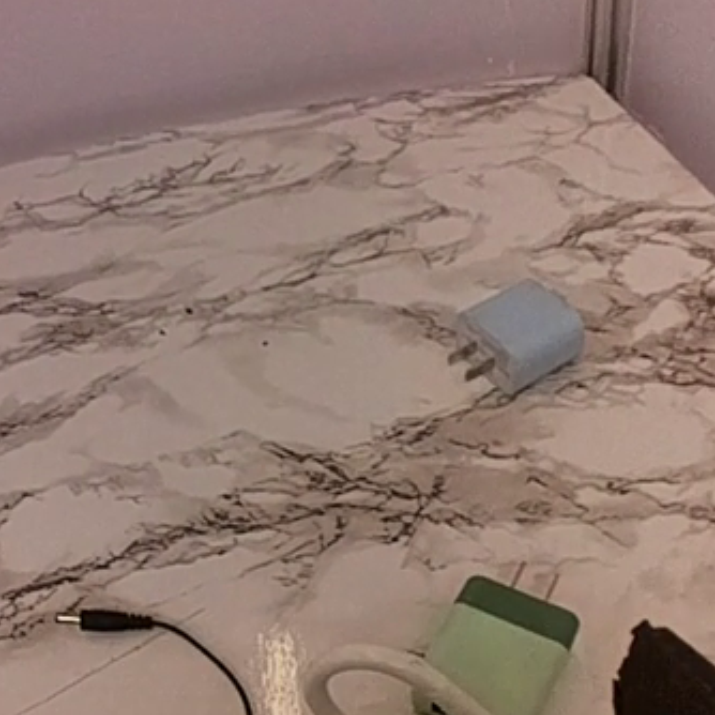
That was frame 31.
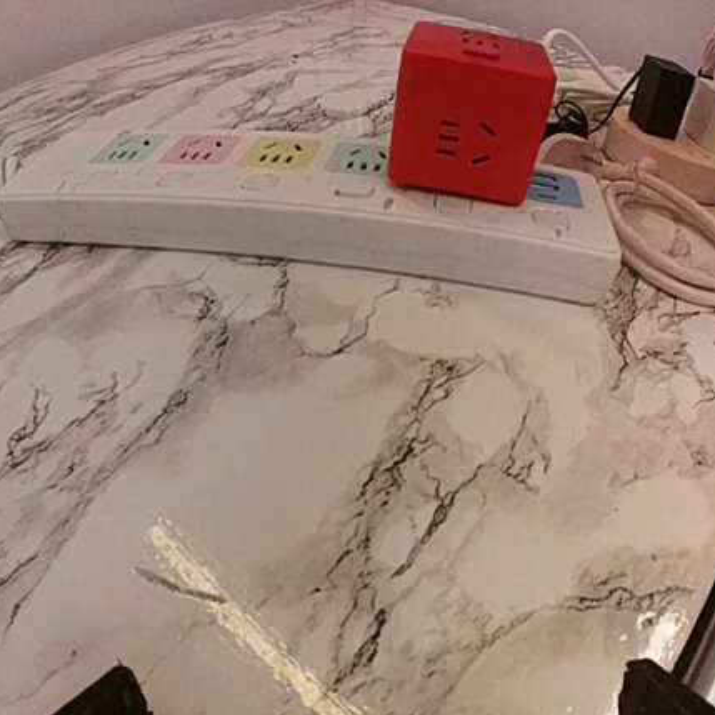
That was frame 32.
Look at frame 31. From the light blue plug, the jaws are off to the left as seen in the photo.
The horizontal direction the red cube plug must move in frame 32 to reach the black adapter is right.
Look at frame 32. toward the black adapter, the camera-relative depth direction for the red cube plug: farther
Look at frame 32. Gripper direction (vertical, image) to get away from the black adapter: down.
